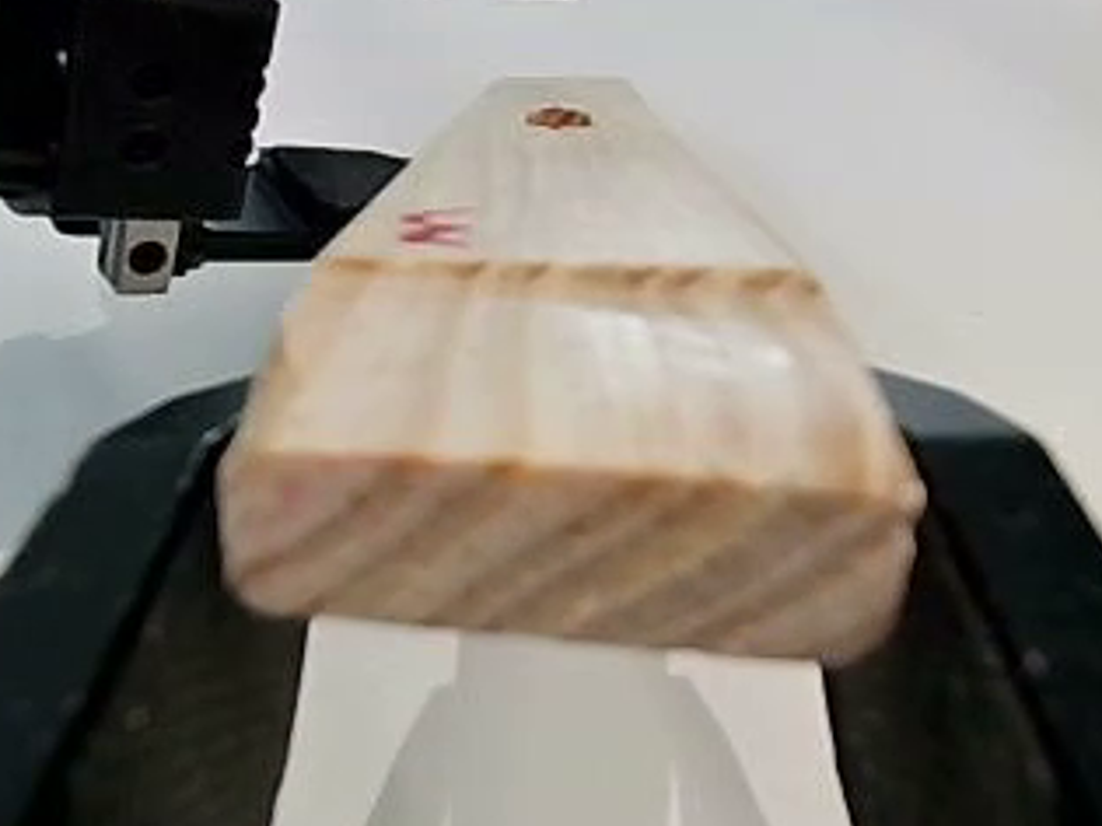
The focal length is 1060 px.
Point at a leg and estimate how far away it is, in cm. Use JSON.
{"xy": [564, 330], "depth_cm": 7.2}
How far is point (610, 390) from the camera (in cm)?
6.8
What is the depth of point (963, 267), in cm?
25.4
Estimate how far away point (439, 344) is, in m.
0.071
